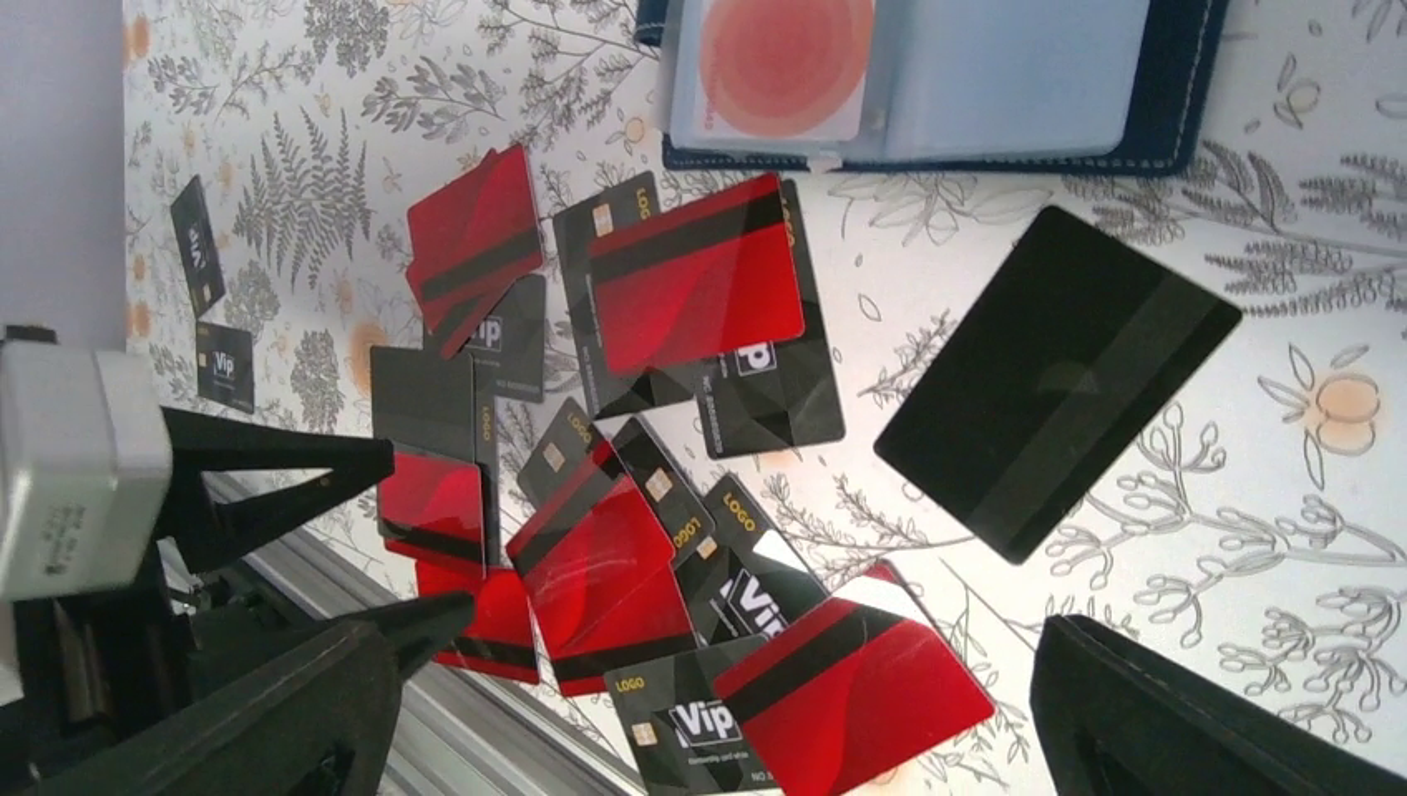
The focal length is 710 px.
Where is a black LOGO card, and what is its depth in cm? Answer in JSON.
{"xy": [188, 208], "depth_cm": 48.2}
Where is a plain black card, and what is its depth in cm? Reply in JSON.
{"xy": [1087, 332], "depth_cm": 18.4}
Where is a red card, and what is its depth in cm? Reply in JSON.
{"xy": [856, 675], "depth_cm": 22.8}
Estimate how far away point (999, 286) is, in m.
0.195
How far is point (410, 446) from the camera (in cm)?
35.7
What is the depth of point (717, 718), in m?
0.262
